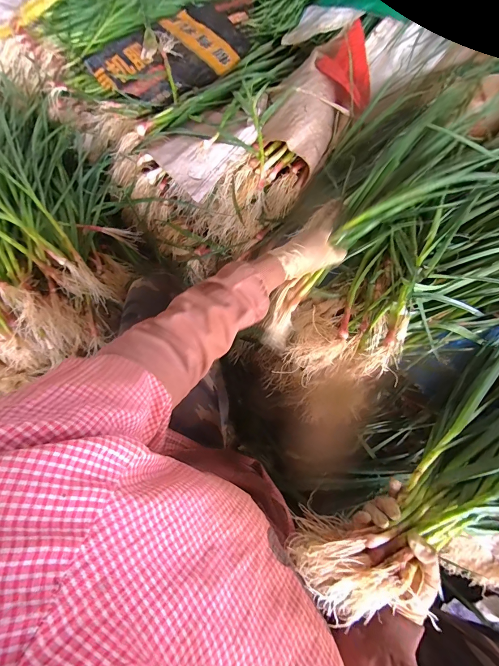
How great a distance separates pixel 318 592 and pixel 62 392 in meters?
0.33

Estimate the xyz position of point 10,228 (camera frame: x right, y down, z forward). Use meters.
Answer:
(-0.424, -0.185, 0.551)

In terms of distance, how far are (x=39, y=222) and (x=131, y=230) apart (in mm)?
158

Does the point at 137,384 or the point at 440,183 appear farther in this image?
the point at 440,183

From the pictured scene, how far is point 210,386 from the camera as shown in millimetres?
523

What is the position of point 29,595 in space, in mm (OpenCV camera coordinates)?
(-98, 116, 138)

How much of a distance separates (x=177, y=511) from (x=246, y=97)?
751mm

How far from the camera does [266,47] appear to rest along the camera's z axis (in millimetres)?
874

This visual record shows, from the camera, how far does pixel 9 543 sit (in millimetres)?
141

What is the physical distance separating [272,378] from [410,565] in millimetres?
345

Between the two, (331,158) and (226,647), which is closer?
(226,647)

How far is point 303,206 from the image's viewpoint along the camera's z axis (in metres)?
0.64

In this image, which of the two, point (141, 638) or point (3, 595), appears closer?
point (3, 595)

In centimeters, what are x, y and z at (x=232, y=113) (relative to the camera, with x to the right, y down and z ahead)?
(-3.6, -45.9, 64.8)

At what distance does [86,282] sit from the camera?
0.53 m

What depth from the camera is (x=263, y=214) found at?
2.015 ft

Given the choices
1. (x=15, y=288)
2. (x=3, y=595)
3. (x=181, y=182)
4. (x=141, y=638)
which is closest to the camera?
(x=3, y=595)

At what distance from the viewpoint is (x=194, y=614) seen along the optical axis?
0.19m

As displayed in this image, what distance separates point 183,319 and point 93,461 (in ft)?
0.67

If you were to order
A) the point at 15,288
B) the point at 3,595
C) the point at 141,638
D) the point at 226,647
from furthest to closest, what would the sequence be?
the point at 15,288
the point at 226,647
the point at 141,638
the point at 3,595

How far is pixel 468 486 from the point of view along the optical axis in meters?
0.39

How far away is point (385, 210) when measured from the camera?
484mm

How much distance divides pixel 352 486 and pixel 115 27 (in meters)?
1.11
